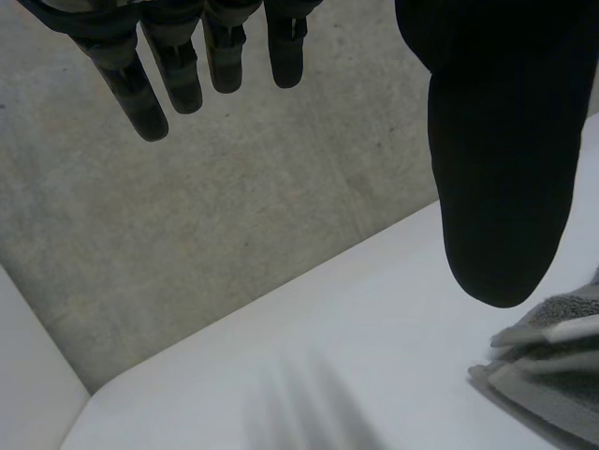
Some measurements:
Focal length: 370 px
[request] Using depth, how far is point (285, 251) from point (65, 366)? I need it in inches.
[reply] 16.3
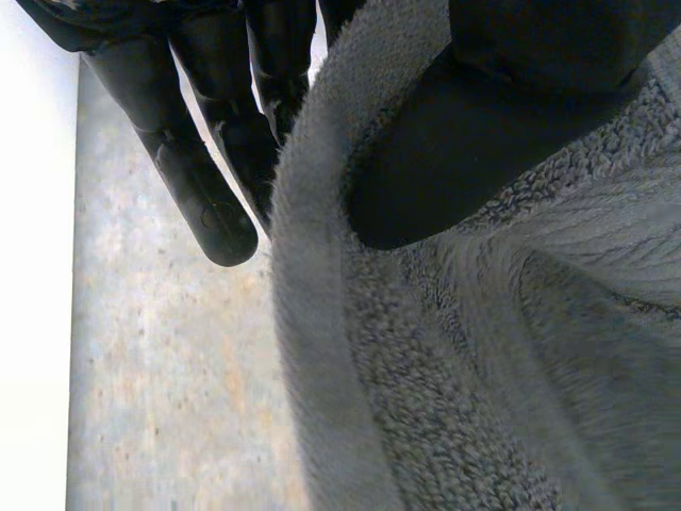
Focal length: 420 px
[request] Using depth, how far is point (57, 75) from point (120, 257)? I need it in inches.
[reply] 20.2
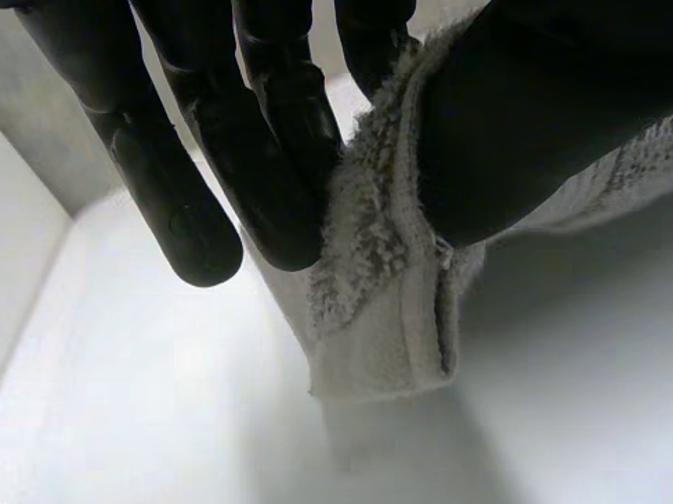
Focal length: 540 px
[request] Using depth, how far is point (538, 428) from point (138, 405)? I need it in inches.
[reply] 9.3
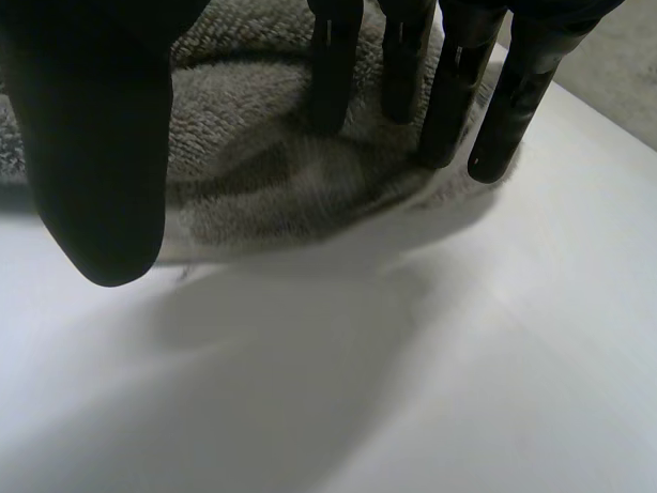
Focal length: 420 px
[request] Using depth, how far is point (650, 163) from point (602, 181)? I need it in inches.
[reply] 5.6
